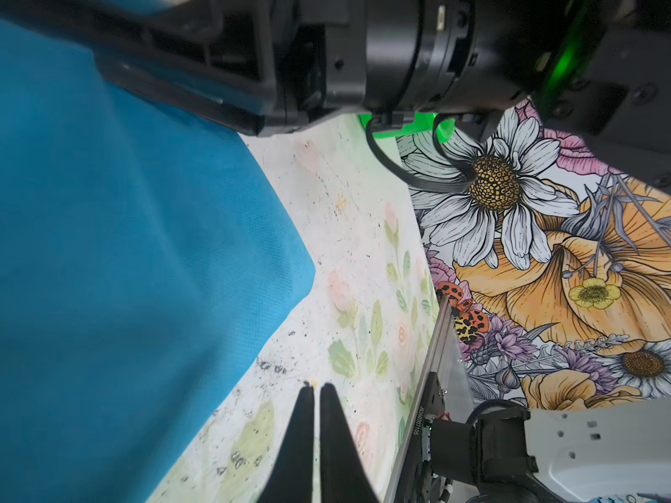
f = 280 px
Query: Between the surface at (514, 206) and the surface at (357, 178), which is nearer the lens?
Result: From the camera's viewpoint, the closer of the surface at (357, 178) and the surface at (514, 206) is the surface at (357, 178).
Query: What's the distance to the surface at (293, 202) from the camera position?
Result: Seen from the camera, the surface at (293, 202) lies at a depth of 24.5 centimeters.
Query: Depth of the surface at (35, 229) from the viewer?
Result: The surface at (35, 229) is at a depth of 7.9 centimeters.
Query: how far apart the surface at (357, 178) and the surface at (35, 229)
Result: Straight-line distance, the surface at (357, 178) to the surface at (35, 229): 31.0 centimeters.
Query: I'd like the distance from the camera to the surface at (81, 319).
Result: The distance between the camera and the surface at (81, 319) comes out to 8.8 centimeters.
